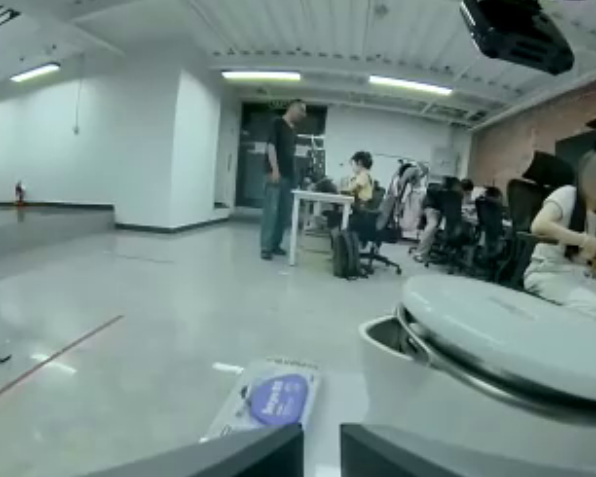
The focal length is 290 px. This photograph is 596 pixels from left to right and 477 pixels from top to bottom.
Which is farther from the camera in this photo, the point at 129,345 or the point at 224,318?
the point at 224,318

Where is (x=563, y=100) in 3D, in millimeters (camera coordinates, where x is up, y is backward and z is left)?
(1790, -2653, -3115)

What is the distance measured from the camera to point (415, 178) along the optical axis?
113.99 inches

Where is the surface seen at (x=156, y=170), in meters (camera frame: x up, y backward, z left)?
(0.988, -3.973, 1.977)

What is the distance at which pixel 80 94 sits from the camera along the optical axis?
12.957ft

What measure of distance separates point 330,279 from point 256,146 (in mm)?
3918

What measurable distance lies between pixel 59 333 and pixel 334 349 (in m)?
1.383

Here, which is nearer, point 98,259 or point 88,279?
point 88,279

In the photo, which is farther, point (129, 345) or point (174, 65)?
point (174, 65)

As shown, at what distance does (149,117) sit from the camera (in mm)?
3884

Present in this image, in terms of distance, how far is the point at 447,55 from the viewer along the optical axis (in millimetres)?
3350

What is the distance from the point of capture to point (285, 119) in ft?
10.130

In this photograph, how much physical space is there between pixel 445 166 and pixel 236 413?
5570 millimetres

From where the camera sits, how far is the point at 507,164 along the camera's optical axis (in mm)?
3820

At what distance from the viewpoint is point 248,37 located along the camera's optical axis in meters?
3.728

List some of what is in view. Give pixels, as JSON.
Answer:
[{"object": "kettle", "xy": [528, 365]}]

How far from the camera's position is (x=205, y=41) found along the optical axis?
385.8 cm

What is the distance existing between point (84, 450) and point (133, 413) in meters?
0.207
